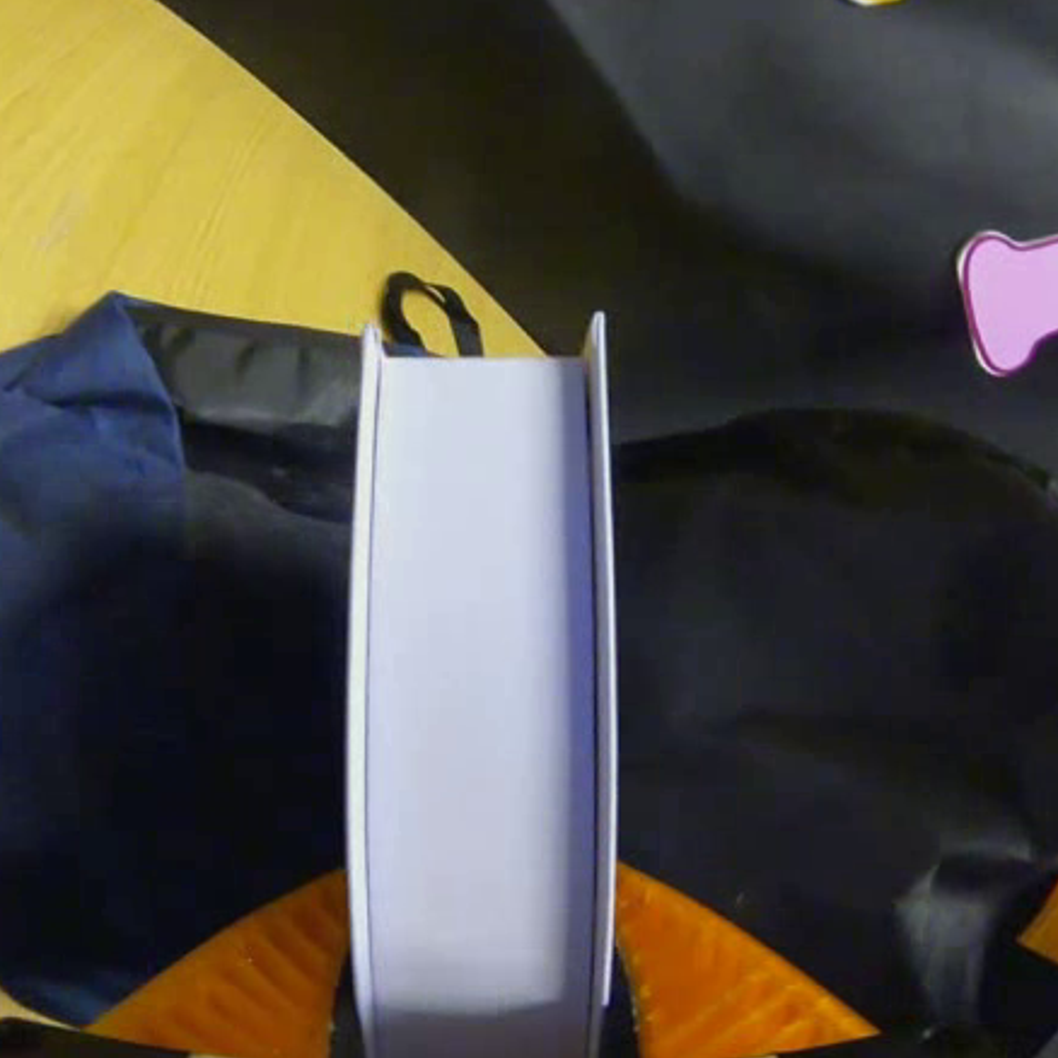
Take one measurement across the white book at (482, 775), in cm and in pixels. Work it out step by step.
Real size: about 3.6 cm
Edge pixels: (349, 775), (617, 775)
Size in the image = 617 - 349 = 268 px
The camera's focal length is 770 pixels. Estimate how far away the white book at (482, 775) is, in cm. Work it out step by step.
Distance = focal length * real size / size in the image = 770 * 3.6 / 268 = 10.3 cm
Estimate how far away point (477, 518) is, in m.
0.11
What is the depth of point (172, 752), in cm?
21.0
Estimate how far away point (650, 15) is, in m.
0.32
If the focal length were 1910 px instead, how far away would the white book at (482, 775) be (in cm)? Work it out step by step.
Distance = focal length * real size / size in the image = 1910 * 3.6 / 268 = 25.7 cm
